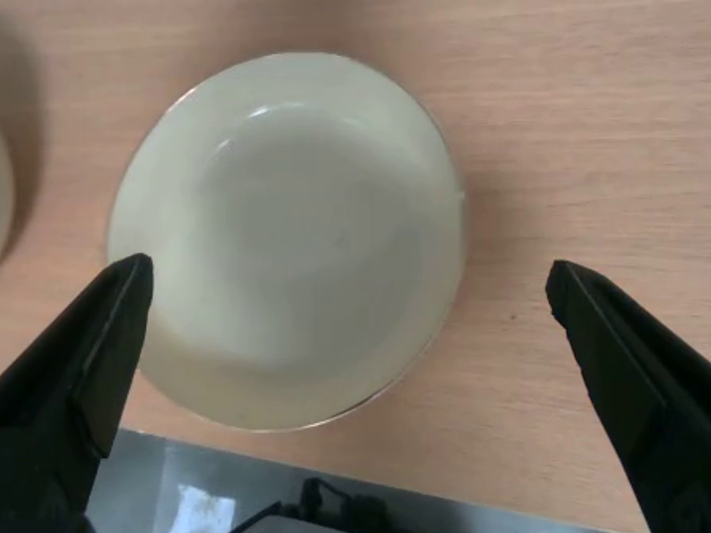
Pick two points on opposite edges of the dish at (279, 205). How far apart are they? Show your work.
True span ≈ 15.2 cm
Opposite edges: (238, 65), (341, 414)
Apparent span = √((341 − 238)² + (414 − 65)²) = 364 px
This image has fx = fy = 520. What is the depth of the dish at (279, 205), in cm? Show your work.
Depth = focal length × true span ÷ apparent span = 520 × 15.2 ÷ 364 = 21.7 cm
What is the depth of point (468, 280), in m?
0.21
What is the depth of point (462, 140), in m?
0.21
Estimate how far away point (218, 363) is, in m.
0.22
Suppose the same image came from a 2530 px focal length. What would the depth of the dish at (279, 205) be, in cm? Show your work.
Depth = focal length × true span ÷ apparent span = 2530 × 15.2 ÷ 364 = 105.6 cm
